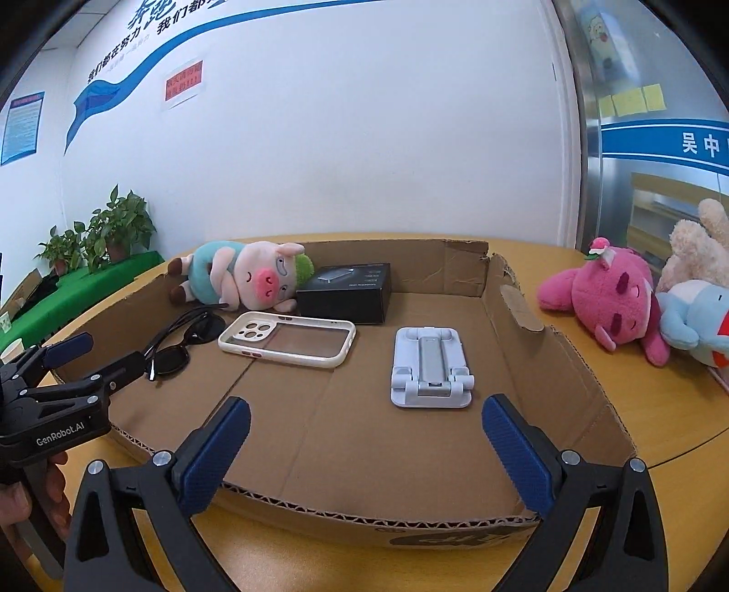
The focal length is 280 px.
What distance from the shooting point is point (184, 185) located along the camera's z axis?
86.8 cm

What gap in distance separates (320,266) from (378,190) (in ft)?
1.614

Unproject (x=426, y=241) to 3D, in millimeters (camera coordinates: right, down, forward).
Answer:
(84, -100, 367)

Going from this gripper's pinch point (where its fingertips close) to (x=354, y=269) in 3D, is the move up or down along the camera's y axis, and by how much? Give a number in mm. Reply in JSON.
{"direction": "up", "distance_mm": 95}

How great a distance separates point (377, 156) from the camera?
2.392 feet

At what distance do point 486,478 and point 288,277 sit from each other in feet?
1.009

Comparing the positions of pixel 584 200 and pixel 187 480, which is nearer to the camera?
pixel 187 480

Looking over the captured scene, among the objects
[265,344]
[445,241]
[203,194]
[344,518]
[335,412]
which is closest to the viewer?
[344,518]

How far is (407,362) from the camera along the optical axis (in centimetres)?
23.4

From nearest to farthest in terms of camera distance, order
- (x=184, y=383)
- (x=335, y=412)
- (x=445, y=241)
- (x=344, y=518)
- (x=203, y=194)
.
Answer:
1. (x=344, y=518)
2. (x=335, y=412)
3. (x=184, y=383)
4. (x=445, y=241)
5. (x=203, y=194)

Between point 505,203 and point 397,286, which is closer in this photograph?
point 397,286

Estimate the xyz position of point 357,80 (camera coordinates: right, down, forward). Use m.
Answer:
(-0.019, -0.699, 0.621)

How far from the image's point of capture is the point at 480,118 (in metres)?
0.610

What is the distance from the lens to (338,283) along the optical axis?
0.320 m

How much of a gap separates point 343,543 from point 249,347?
0.216 m

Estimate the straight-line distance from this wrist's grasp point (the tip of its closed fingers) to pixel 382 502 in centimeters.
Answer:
7.4

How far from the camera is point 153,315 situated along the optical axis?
29.5 centimetres

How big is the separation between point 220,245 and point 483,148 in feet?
2.403

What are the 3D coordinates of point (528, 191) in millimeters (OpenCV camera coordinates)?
(493, -373, 678)

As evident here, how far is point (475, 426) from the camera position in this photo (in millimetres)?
184

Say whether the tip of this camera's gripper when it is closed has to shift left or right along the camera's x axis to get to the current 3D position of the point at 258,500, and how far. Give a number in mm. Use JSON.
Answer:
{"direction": "left", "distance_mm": 45}

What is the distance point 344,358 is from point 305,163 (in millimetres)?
743

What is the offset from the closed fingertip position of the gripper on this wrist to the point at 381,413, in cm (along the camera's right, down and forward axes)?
(1.2, 3.8, 7.5)

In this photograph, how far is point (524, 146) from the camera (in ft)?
2.026

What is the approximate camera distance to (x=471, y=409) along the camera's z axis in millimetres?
199

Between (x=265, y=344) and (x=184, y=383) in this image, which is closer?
(x=184, y=383)

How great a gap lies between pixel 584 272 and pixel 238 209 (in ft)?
3.293
